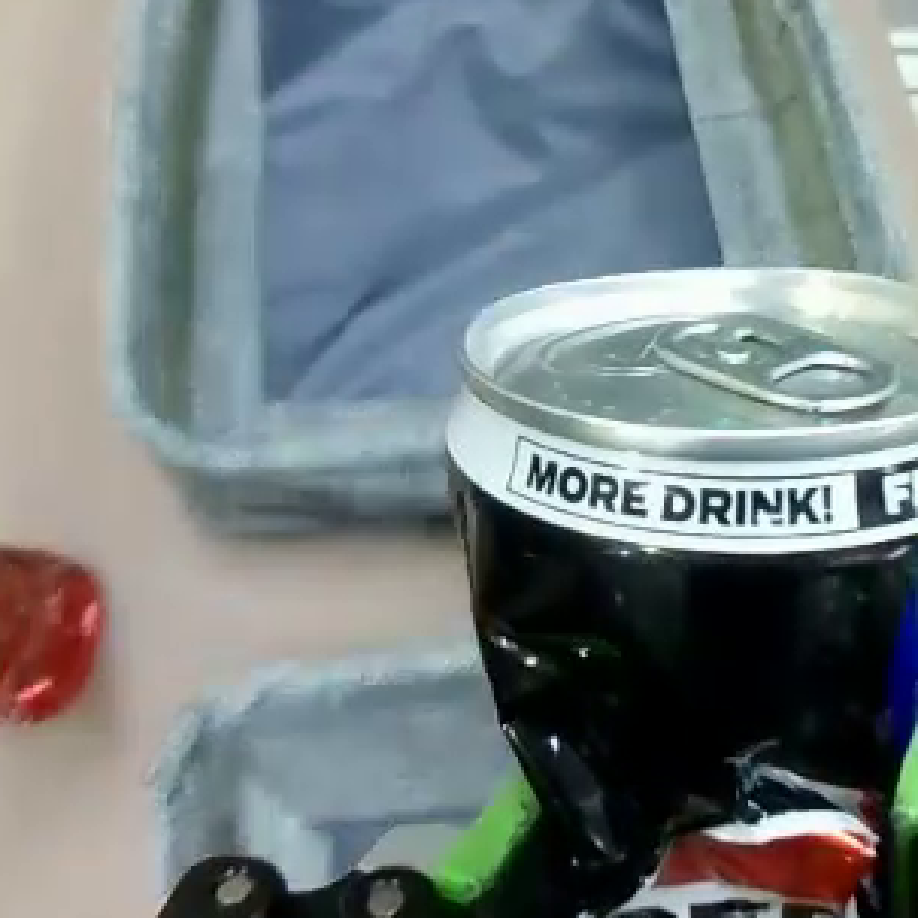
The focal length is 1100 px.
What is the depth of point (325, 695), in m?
0.243
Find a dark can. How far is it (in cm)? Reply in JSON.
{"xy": [728, 471], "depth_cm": 9.5}
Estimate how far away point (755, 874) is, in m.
0.107
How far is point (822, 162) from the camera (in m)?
0.340
